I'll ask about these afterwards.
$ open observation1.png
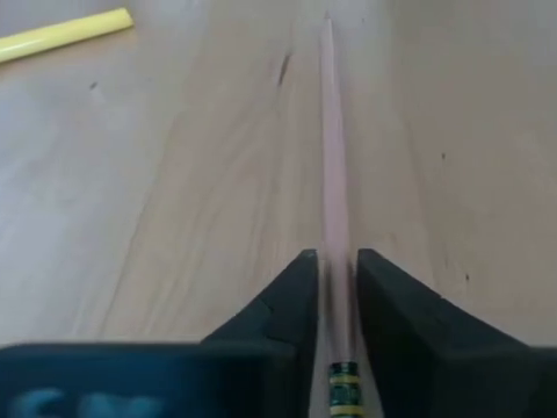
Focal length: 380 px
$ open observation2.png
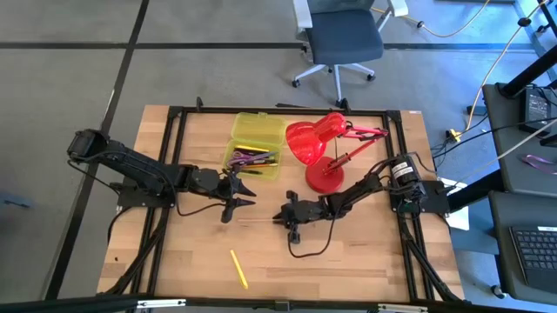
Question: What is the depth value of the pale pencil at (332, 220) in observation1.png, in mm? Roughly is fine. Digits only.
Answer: 104

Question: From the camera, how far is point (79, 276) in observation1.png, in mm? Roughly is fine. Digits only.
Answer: 103

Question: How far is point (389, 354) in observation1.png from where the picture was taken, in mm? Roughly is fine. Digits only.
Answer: 74

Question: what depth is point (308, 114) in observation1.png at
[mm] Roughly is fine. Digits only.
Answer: 128

